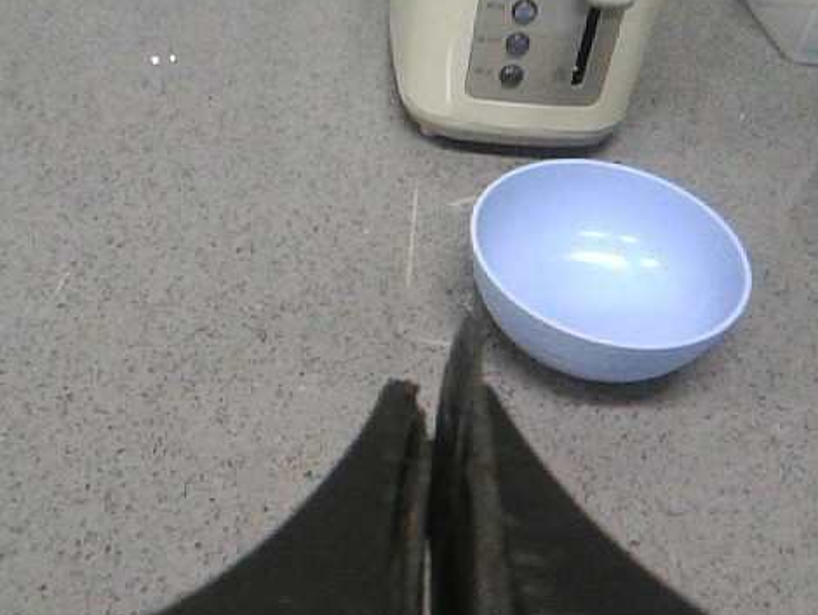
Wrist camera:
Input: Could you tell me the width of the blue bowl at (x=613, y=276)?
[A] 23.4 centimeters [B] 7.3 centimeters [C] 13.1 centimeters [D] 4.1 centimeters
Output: [C]
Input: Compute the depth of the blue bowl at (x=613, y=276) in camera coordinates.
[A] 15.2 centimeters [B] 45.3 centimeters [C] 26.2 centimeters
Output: [B]
